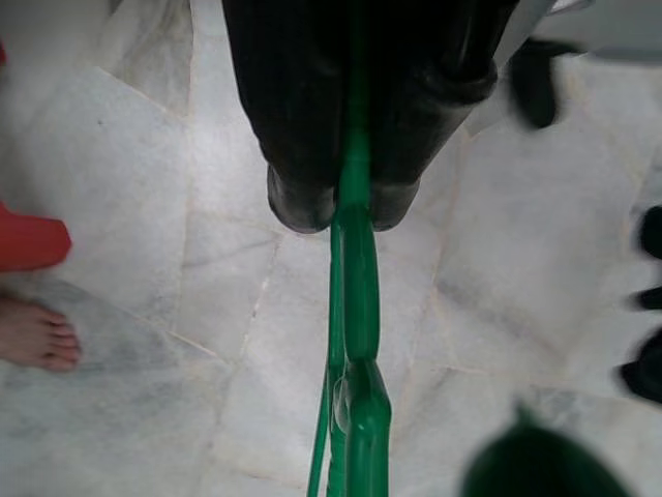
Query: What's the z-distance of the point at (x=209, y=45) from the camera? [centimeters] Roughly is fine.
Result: Close to 59 cm.
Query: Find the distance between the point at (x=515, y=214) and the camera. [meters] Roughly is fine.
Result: Looks like 0.63 m.
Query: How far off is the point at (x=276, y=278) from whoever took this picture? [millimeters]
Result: Close to 611 mm.
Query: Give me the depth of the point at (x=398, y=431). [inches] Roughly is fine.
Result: Maybe 25 in.
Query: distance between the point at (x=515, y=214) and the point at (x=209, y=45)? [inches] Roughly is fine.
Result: Looks like 20 in.
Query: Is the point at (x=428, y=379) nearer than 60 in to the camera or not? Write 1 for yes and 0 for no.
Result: 1
